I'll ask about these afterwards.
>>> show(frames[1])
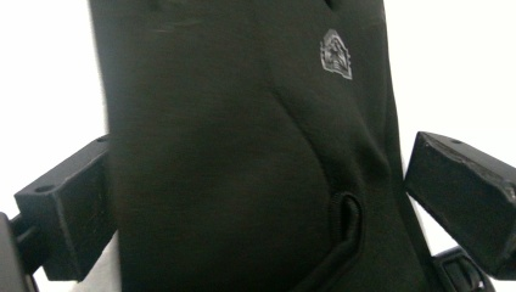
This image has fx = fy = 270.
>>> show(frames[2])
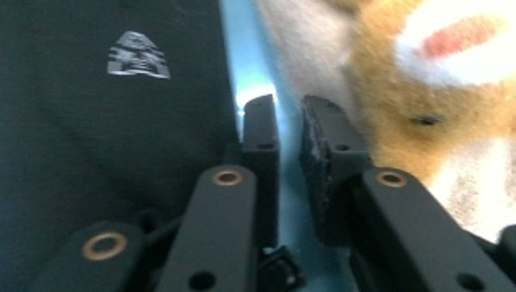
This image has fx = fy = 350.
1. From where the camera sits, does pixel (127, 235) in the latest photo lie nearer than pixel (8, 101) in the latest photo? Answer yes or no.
yes
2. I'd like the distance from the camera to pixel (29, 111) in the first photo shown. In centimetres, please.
about 10.0 cm
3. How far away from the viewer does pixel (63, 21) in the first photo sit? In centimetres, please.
about 10.9 cm
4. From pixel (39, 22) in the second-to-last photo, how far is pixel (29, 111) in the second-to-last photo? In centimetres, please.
about 3.8 cm
